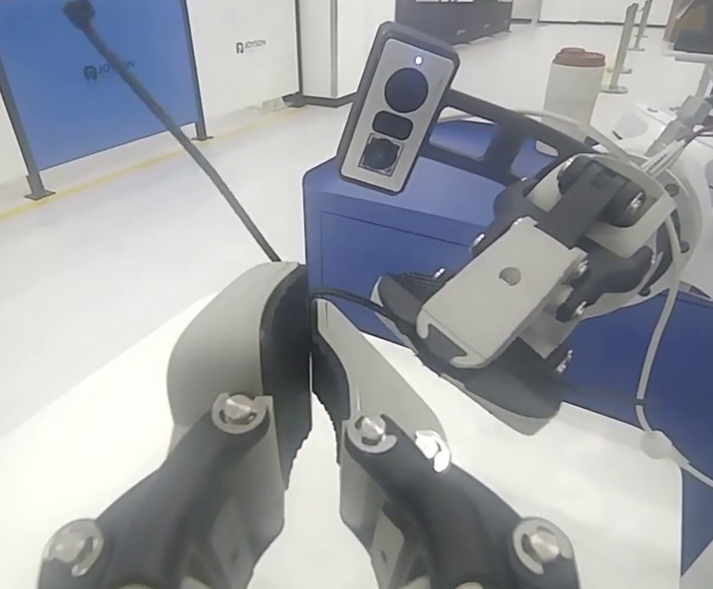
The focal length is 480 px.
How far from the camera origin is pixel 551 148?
229mm

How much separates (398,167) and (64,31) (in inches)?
131.02

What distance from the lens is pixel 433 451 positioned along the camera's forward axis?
0.088 metres

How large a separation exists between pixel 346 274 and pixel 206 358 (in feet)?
1.956

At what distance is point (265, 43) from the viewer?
4001mm

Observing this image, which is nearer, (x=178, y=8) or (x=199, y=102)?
(x=178, y=8)

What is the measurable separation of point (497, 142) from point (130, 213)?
272.8 cm

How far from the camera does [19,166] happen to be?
105.35 inches

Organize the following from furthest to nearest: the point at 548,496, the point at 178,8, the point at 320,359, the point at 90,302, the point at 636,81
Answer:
the point at 636,81
the point at 178,8
the point at 90,302
the point at 548,496
the point at 320,359

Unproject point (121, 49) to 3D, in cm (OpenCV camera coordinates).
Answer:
(-152.5, -160.1, 298.5)

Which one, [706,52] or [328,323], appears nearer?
[328,323]

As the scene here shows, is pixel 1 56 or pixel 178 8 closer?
pixel 1 56

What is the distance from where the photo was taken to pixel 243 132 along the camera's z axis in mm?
3900

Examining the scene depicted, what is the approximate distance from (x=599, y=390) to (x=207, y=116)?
12.587 ft

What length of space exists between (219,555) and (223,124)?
4.439 m

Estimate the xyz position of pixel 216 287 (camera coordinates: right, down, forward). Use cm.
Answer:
(-57.8, -3.1, 193.5)

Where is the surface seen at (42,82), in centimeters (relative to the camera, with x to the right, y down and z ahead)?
(-183.5, -124.9, 262.3)

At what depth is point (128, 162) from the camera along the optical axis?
131.14 inches

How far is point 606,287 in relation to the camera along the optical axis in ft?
0.496

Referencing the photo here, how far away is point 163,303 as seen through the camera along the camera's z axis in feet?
6.012

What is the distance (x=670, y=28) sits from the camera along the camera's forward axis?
2379 millimetres

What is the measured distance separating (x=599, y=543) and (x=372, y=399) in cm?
39.4

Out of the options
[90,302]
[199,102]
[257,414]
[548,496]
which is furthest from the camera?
[199,102]
